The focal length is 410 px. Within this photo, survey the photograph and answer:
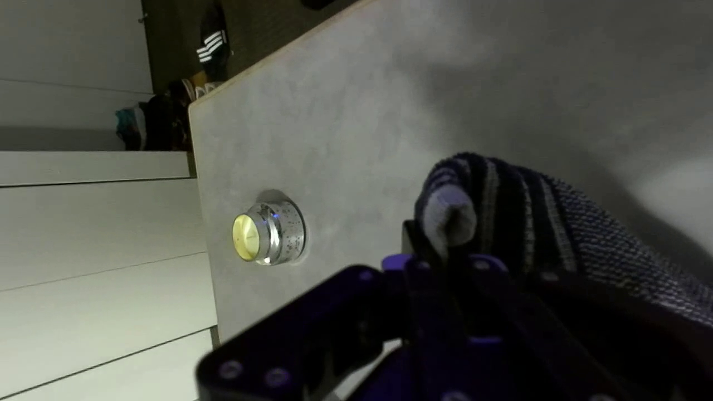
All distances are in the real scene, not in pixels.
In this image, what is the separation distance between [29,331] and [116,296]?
0.386 meters

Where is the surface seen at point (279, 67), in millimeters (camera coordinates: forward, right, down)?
(507, -95, -168)

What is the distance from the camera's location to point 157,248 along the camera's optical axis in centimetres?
236.1

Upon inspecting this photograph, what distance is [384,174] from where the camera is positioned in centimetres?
41.4

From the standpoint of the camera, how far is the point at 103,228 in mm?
2153

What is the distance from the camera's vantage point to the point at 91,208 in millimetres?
2114

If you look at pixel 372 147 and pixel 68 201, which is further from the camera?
pixel 68 201

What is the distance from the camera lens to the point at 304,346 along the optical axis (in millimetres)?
93

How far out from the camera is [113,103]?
264.6 cm

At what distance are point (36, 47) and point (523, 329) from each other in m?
3.087

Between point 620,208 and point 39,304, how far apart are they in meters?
2.436

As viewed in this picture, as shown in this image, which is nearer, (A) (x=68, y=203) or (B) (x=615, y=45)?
(B) (x=615, y=45)

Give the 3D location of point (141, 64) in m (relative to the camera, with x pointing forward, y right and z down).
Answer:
(2.780, -1.461, -0.937)

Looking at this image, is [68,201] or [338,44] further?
[68,201]

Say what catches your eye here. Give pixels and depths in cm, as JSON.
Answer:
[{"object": "candle jar", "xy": [273, 232], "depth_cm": 48.1}]

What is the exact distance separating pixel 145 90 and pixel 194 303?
1483mm

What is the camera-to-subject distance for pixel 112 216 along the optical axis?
218.3 cm

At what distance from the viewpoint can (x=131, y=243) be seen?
7.396 ft
